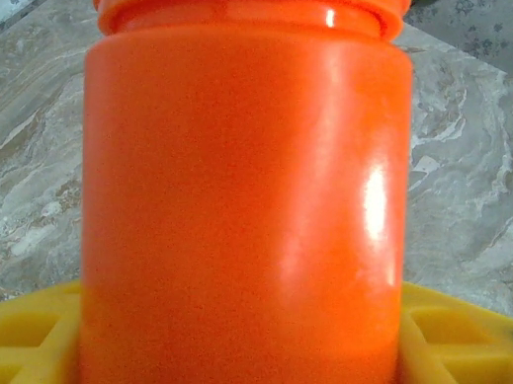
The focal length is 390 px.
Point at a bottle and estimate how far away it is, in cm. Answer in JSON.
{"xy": [246, 157], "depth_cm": 5.0}
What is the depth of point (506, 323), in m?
0.063
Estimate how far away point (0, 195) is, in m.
0.353
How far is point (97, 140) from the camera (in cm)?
5.7
